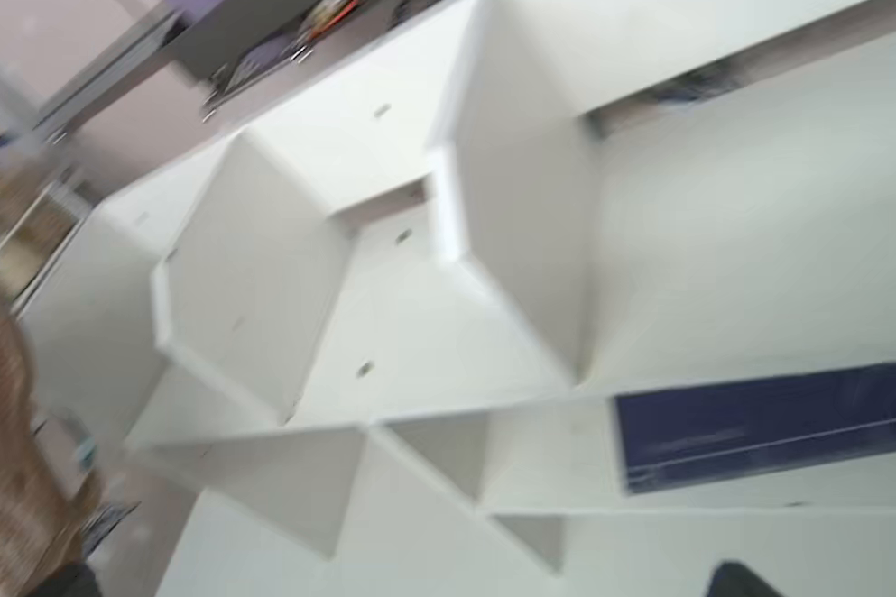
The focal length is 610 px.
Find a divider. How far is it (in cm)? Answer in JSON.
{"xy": [250, 270], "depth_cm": 38.4}
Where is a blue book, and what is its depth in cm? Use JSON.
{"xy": [768, 425], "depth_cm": 31.2}
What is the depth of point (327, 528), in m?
0.632
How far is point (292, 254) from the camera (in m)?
0.411
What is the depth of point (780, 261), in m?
0.247
